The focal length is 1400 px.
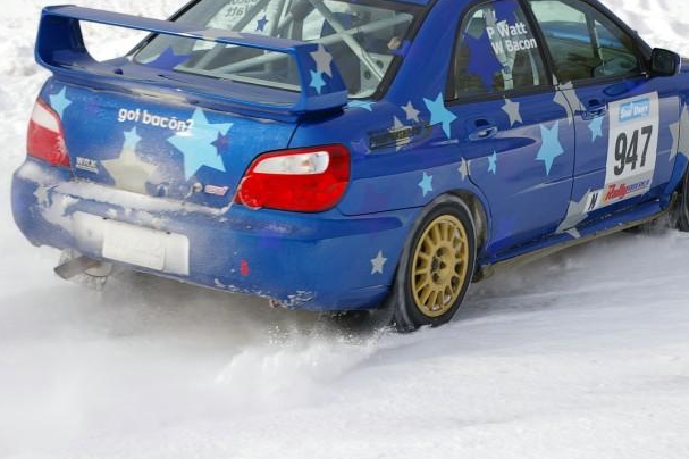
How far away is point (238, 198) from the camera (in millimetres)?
5275

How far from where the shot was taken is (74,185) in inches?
222

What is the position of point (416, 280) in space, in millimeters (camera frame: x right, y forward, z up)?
(295, 5760, -208)

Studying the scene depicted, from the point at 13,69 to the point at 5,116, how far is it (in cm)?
90

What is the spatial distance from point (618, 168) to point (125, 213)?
8.47 ft

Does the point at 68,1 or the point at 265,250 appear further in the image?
the point at 68,1

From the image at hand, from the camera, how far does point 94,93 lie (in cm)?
565

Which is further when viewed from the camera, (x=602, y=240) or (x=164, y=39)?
(x=602, y=240)

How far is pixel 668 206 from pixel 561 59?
55.6 inches

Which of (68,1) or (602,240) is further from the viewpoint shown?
(68,1)

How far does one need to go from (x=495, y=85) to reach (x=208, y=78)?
1.26m

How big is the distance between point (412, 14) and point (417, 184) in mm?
812

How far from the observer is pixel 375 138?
539cm

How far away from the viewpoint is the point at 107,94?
5.61 metres

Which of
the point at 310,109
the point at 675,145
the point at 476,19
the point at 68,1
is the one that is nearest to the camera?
the point at 310,109

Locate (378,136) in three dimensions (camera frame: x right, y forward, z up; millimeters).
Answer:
(132, 5408, 358)

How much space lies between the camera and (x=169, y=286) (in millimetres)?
6424

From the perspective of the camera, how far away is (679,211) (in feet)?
25.0

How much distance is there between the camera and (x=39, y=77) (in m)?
10.6

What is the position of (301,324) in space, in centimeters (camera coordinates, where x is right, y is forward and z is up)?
(-18, 593, -40)

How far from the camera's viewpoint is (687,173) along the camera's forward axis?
7505mm

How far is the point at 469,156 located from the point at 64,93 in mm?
1687

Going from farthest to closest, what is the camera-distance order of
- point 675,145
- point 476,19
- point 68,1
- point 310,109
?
point 68,1 → point 675,145 → point 476,19 → point 310,109
